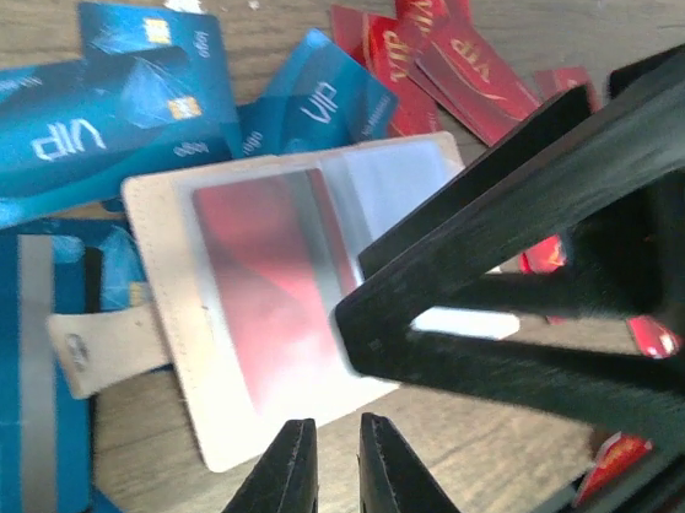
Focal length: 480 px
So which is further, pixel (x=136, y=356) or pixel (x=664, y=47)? pixel (x=664, y=47)
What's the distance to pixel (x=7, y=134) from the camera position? about 0.157 m
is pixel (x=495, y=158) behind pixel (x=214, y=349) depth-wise no
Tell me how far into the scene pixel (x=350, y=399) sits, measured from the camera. about 0.183 m
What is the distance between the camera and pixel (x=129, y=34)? about 0.186 m
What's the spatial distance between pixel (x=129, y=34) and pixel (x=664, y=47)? about 0.398 m
